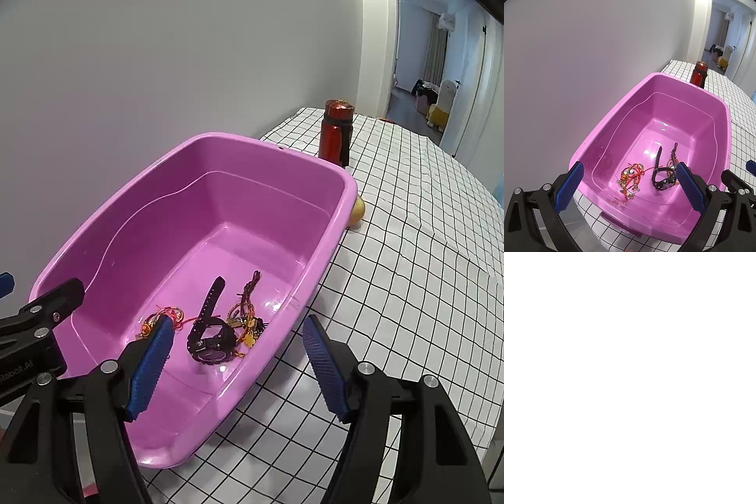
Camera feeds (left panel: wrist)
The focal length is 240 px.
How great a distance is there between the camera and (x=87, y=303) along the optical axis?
0.26 meters

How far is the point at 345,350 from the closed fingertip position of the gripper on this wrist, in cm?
6.0

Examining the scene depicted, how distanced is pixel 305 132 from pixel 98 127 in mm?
604

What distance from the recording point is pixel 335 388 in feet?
0.24

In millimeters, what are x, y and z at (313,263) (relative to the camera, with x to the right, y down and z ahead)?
(50, 9, 187)

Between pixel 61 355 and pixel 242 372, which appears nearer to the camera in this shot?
pixel 61 355

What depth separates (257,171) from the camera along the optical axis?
33.2cm

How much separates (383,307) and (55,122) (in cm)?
58.2

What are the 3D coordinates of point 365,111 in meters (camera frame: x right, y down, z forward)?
(1.000, -1.232, 1.640)

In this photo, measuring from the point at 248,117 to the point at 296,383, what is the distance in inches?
24.76

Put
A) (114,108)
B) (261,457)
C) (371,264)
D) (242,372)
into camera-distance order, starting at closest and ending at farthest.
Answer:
(242,372), (261,457), (114,108), (371,264)

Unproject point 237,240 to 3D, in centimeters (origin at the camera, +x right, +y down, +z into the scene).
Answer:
(-2.5, -2.2, 43.7)

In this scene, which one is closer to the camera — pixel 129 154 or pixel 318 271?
pixel 318 271

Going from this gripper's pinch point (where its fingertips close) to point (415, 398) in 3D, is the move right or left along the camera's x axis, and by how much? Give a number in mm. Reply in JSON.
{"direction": "right", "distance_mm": 67}

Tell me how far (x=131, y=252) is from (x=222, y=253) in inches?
6.47

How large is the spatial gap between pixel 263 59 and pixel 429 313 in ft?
2.37

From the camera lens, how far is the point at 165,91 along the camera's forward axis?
0.34m

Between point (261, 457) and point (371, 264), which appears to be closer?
point (261, 457)

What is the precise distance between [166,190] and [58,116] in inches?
8.41

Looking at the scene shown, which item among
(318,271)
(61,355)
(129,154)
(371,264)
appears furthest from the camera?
(371,264)

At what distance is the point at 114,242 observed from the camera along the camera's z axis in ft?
0.91

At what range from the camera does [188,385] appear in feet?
0.97

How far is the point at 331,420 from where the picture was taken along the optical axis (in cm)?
25.7

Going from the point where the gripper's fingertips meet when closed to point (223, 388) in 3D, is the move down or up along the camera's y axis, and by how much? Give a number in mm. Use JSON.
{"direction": "down", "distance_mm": 45}

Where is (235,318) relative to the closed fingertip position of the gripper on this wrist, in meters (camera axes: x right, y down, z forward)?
(-0.017, 0.057, 0.221)

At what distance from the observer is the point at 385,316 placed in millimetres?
339

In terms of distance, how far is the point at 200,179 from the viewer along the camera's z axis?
36.7 centimetres
